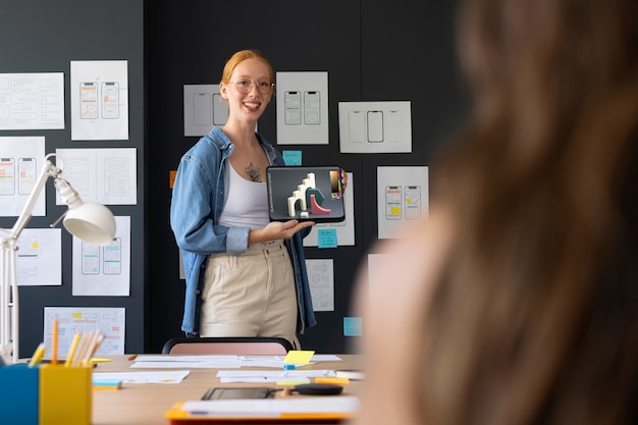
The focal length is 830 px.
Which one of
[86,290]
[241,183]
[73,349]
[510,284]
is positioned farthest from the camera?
[86,290]

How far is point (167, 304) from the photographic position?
190 inches

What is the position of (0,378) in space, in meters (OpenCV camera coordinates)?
(-0.54, 0.28, 1.42)

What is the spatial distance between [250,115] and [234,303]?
2.64 ft

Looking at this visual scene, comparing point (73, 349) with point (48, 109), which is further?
point (48, 109)

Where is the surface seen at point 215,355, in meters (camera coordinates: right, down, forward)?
(-0.33, 0.45, 2.65)

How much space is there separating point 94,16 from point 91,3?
0.25 ft

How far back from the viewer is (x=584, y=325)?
43 centimetres

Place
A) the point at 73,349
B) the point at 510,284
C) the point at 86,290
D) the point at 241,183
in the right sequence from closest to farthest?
the point at 510,284, the point at 73,349, the point at 241,183, the point at 86,290

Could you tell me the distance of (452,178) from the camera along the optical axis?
0.45m

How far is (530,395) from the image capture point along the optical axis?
0.43 metres

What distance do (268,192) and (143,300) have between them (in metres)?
1.37

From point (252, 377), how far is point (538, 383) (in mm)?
1730

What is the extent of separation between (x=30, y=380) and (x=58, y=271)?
125 inches

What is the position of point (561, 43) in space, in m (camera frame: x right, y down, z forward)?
(0.12, -0.09, 0.43)

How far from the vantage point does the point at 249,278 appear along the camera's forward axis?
341 cm

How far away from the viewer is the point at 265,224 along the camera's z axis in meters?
3.51

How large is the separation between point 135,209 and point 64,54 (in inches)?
36.6

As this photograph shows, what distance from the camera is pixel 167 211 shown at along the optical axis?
15.9 ft

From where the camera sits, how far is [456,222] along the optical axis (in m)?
0.43

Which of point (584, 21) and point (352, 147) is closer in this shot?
point (584, 21)

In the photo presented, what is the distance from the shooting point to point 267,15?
491cm

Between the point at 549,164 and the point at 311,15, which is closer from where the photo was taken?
the point at 549,164
